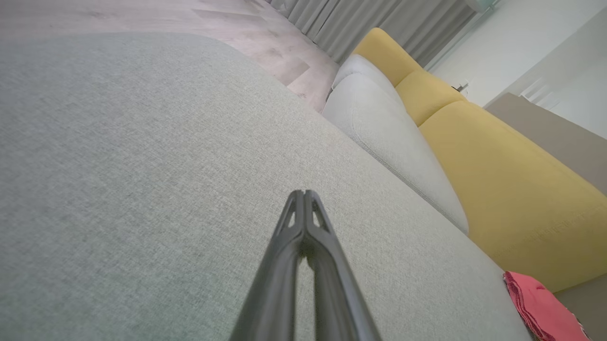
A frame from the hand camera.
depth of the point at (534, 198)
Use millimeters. 678 mm
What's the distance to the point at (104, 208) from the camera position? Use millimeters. 130 mm
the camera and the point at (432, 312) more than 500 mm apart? no
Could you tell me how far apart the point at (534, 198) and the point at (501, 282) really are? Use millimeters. 432 mm
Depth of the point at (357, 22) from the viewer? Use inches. 120.1 in
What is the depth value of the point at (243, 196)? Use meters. 0.189 m
